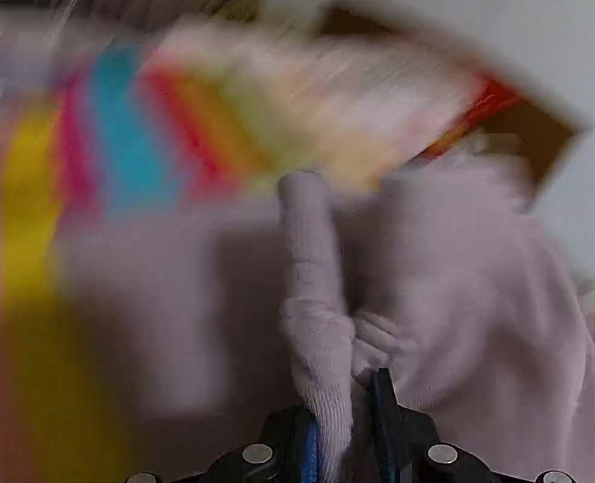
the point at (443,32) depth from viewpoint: 145 cm.
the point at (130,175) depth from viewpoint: 27 cm.
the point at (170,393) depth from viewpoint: 13 cm.
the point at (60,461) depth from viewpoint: 11 cm.
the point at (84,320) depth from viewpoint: 15 cm.
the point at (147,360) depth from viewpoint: 14 cm.
